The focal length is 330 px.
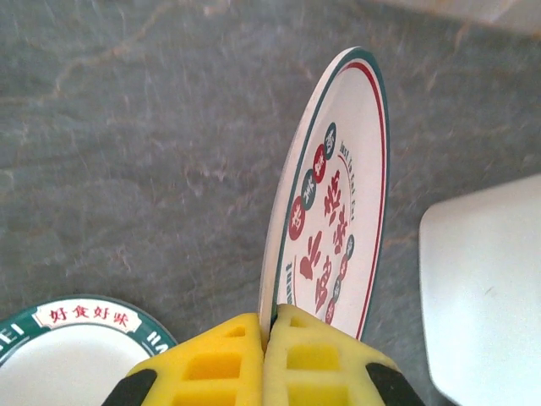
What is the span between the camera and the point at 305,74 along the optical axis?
13.05 inches

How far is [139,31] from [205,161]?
0.138 m

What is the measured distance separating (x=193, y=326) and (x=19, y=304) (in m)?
0.138

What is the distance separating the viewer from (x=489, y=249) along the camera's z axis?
0.769 feet

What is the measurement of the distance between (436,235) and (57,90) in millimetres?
360

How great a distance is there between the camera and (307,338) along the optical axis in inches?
2.87

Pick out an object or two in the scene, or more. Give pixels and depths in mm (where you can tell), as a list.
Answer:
- countertop (127, 127): 294 mm
- held plate (338, 194)

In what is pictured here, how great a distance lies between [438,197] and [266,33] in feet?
0.790

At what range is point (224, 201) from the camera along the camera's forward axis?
30.1 cm

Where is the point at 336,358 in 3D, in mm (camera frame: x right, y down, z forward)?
(15, 32, 68)

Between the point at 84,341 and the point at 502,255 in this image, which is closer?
the point at 502,255

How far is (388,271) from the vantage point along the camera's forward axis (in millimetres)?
319

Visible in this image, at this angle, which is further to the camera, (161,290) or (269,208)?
(269,208)

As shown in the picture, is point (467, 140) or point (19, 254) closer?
point (19, 254)

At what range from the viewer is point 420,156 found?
1.123 feet

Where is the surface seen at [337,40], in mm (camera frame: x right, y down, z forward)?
(74, -170, 344)

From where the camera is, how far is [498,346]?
225 mm

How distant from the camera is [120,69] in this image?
300 millimetres
